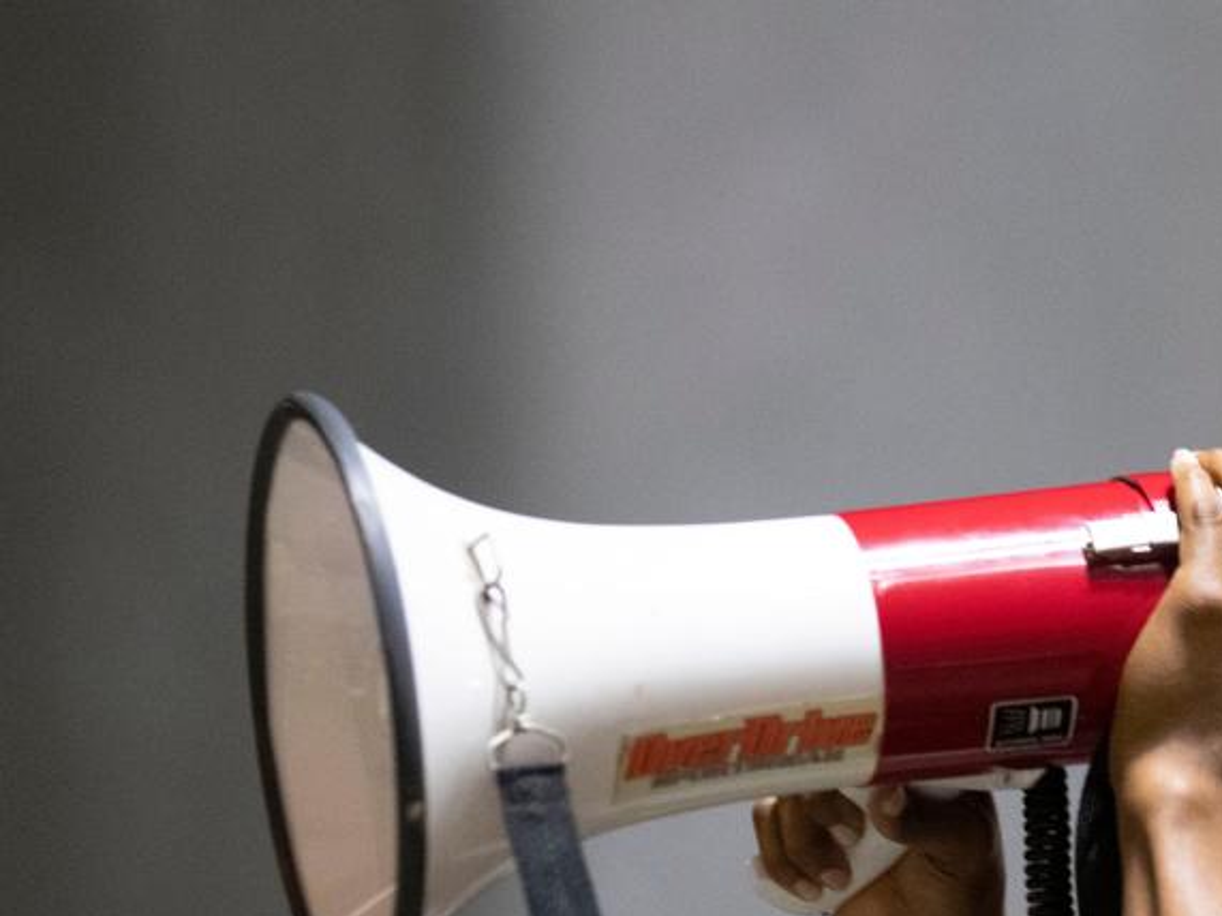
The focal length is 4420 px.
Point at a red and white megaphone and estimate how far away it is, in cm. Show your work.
Position in the image: (645, 664)
Opposite edges: (260, 709), (1158, 593)
Apparent size = √((1158 − 260)² + (709 − 593)²) = 905 px
Actual size ≈ 29.6 cm
Depth = focal length × actual size / apparent size = 4420 × 29.6 / 905 = 144.6 cm
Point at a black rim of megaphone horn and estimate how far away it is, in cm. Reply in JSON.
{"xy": [394, 705], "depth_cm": 137.2}
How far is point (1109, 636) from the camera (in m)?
1.450
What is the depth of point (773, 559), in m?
1.444
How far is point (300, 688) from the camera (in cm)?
149.2
